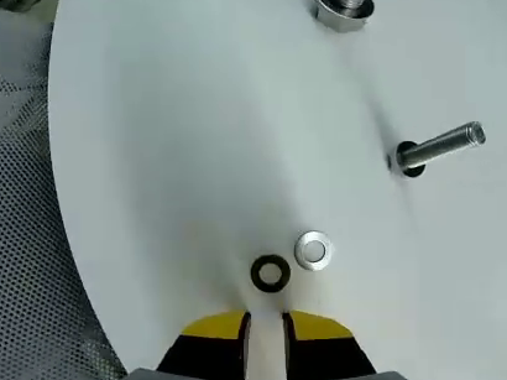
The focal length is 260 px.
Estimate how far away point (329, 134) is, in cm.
12.7
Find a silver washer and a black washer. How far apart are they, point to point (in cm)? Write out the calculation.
Silver washer: at (314, 237), depth ≈ 12.4 cm
Black washer: at (270, 259), depth ≈ 12.5 cm
Difference in the image plane ≈ 2.5 cm
Depth difference = 12.5 - 12.4 = 0.1 cm
Straight-line distance = √(difference in the image plane² + depth difference²) = √(2.5² + 0.1²) = 2.5 cm
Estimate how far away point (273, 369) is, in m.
0.121
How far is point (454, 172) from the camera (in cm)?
12.3
